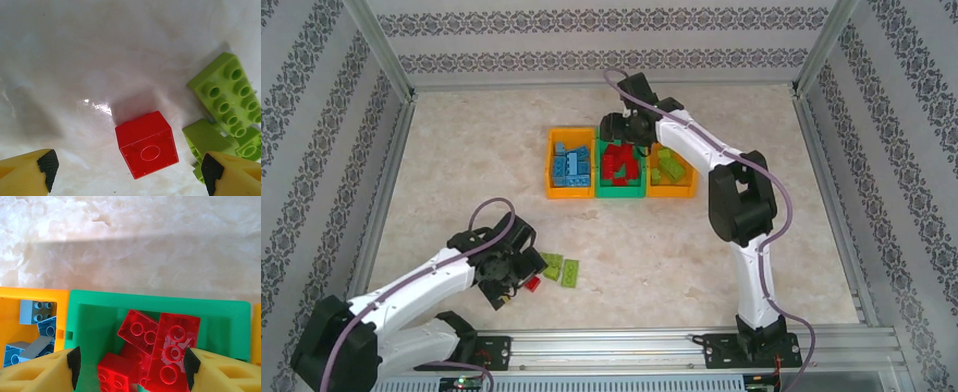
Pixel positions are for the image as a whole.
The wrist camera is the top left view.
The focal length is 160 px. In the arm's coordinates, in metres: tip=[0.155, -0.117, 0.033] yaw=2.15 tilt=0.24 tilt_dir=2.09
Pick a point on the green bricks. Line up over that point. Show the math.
Green bricks: pixel (226, 96)
Spot straight below the gripper: (127, 151)
Gap right in the picture ≈ 0.070 m
Gap up in the picture ≈ 0.027 m
Picture right, in the arm's axes = (cos(yaw), sin(yaw)) = (cos(2.15), sin(2.15)) = (-0.547, 0.837)
Picture up, in the arm's axes = (-sin(yaw), cos(yaw)) = (-0.837, -0.547)
Move = gap right · picture right + gap up · picture up = 0.070 · (-0.547, 0.837) + 0.027 · (-0.837, -0.547) = (-0.061, 0.044) m
Goal = tip + move = (0.155, -0.117) + (-0.061, 0.044) = (0.094, -0.073) m
Distance to move = √((-0.061)² + 0.044²) = 0.075 m
Lined up before moving (within 0.02 m)? 0.075 ≥ 0.02, so no
